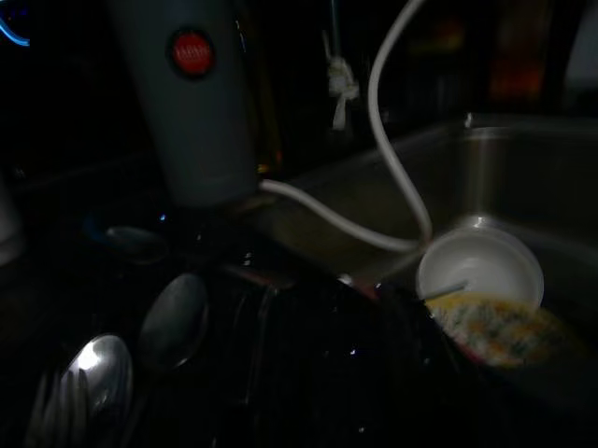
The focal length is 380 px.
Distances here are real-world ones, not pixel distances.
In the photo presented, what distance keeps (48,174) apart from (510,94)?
73.9 centimetres

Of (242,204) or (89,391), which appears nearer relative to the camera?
(89,391)

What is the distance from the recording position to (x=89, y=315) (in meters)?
0.26

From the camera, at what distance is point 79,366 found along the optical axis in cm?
18.9

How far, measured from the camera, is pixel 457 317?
0.42 m

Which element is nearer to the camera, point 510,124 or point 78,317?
point 78,317

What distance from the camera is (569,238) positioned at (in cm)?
58.2

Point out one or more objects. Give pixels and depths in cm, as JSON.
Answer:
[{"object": "white bowl", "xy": [478, 267], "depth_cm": 52.3}]

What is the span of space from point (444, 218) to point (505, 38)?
1.088 ft

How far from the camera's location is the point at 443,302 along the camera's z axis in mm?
455

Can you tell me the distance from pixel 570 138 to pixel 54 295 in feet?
2.20

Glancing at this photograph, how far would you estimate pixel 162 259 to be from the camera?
1.056ft

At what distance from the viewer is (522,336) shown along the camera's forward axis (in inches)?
14.96

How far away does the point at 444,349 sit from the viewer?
0.285 ft

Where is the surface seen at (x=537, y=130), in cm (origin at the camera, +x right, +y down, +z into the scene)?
(36.6, -14.9, 58.9)

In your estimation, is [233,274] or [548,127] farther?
[548,127]

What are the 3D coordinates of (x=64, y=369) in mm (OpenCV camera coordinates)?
(-122, 73, 189)

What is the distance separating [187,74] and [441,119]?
46.7 centimetres
